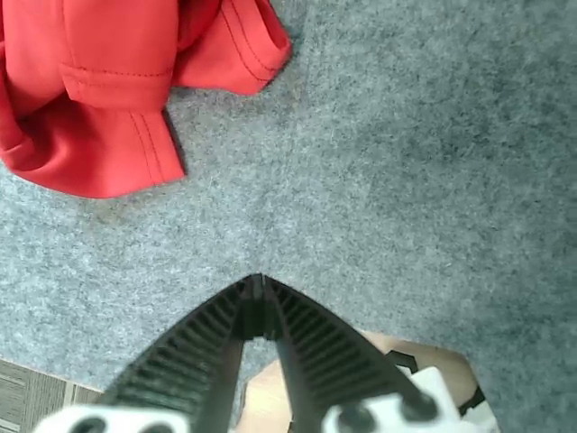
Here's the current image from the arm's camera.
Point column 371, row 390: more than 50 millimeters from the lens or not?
yes

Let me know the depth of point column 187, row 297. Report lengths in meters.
About 0.242 meters from the camera.

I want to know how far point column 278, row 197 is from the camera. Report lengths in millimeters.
It's 223 millimeters away.

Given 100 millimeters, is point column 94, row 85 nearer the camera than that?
no

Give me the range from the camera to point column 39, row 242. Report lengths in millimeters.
It's 250 millimeters away.

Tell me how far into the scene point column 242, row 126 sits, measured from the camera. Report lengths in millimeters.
The camera is 218 millimeters from point column 242, row 126.

